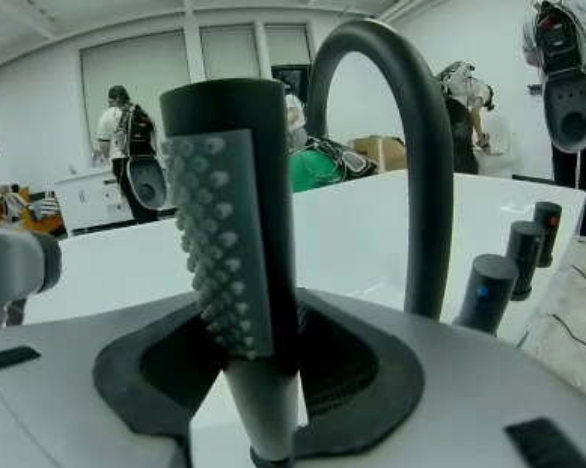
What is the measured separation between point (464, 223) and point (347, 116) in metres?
3.084

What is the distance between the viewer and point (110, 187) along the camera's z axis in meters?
2.019

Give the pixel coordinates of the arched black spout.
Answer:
[422, 127]

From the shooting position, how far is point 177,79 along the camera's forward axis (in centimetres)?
239.3

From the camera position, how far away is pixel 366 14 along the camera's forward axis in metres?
2.632

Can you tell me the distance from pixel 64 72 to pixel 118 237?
11.428 ft

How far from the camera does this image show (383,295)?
0.947 m

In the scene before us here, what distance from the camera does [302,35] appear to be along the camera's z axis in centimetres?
275.4

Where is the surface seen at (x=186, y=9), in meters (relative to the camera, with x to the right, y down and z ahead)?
(-1.344, -2.860, 1.812)

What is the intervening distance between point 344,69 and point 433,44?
1.478m

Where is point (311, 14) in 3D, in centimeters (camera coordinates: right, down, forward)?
(40.9, -336.8, 251.8)

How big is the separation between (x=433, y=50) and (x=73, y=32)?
5.290m

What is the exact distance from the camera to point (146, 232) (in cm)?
68.5

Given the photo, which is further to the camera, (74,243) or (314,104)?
(74,243)

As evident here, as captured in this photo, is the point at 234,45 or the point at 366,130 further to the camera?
the point at 366,130

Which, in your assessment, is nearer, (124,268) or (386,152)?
(124,268)

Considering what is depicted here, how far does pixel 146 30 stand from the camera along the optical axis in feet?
6.181

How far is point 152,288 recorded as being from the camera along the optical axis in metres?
0.741
